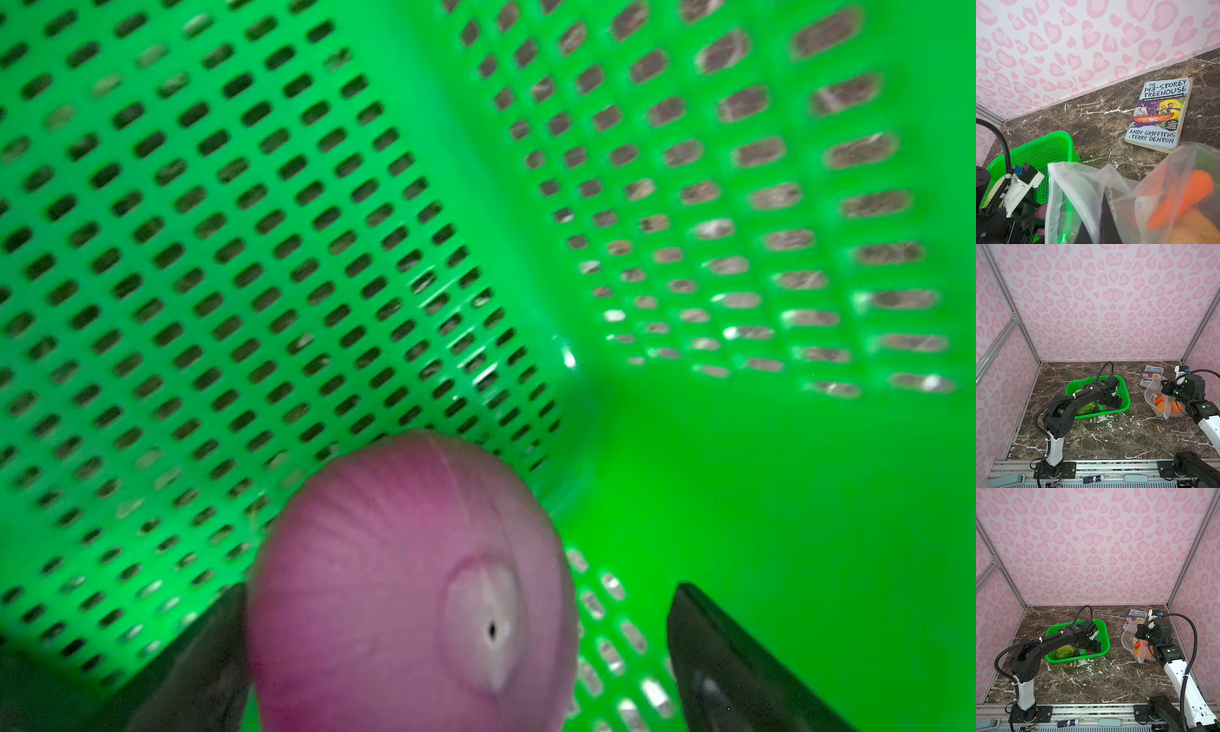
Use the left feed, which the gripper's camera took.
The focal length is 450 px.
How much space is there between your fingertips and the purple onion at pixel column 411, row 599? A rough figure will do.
About 2 centimeters.
